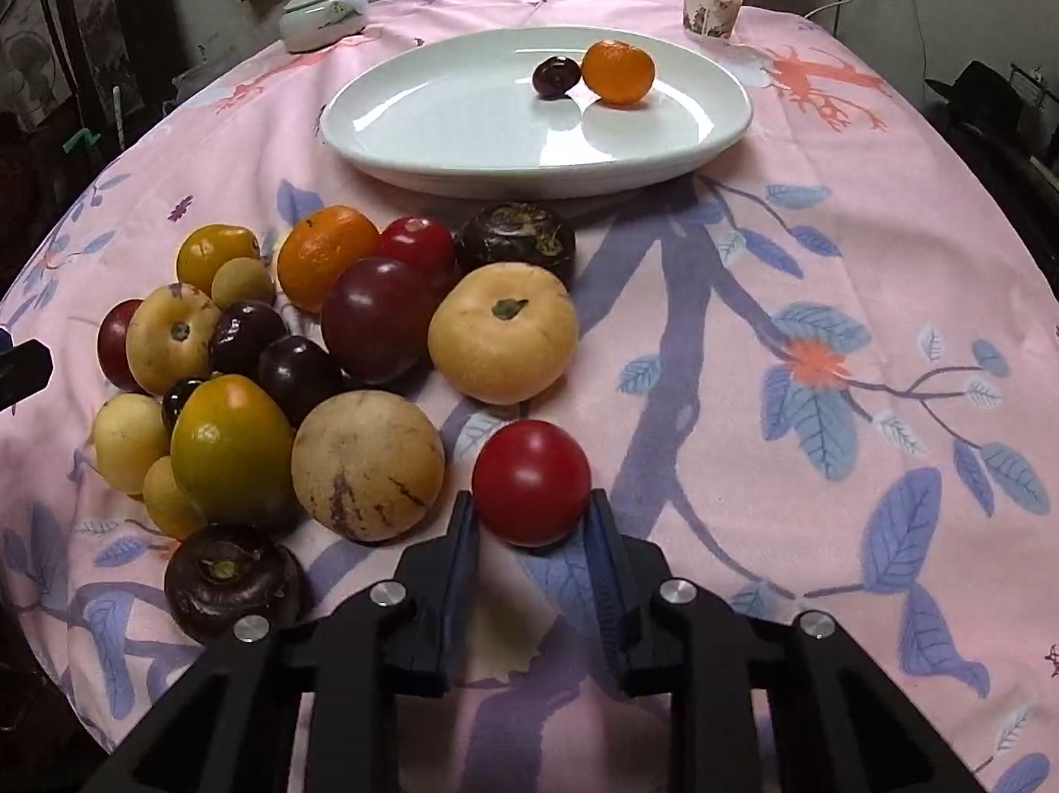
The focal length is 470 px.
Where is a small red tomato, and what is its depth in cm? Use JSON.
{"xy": [532, 481], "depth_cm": 10.7}
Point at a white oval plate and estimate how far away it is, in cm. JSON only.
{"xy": [449, 142], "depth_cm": 23.7}
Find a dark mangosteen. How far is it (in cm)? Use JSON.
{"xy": [233, 582], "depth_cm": 9.4}
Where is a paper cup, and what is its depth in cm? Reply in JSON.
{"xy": [713, 4], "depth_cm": 32.9}
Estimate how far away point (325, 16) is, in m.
0.436
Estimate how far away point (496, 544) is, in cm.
12.4
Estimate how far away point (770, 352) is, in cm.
15.2
